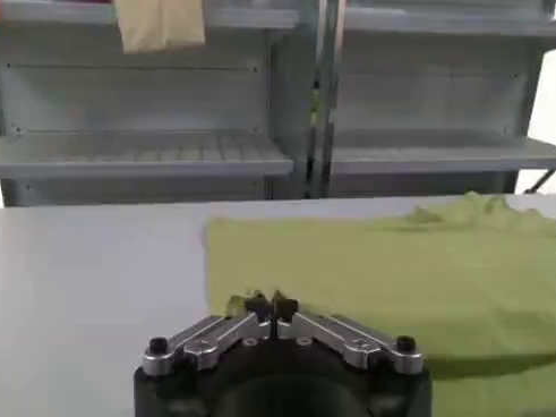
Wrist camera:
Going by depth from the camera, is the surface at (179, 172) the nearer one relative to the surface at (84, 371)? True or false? false
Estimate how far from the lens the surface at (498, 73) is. 1.453 meters
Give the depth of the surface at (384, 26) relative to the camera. 0.948 meters
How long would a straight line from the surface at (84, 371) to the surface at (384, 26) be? 0.984 meters
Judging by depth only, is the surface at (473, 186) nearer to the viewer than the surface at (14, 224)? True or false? false
